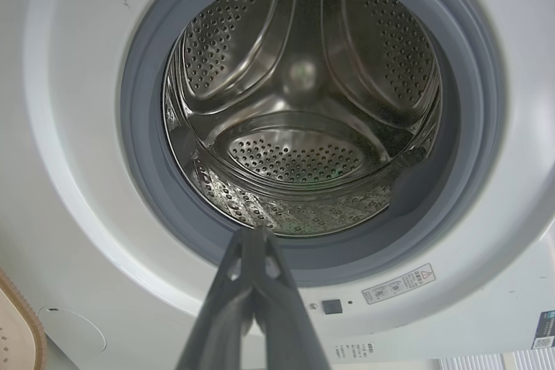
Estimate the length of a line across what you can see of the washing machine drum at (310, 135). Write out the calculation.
Real size ≈ 32.9 cm
Edge pixels: (125, 135), (485, 135)
Size in pixels = 485 − 125 = 360 px
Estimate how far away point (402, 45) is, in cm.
56.5
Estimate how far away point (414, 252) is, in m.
0.351
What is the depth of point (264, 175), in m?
0.772
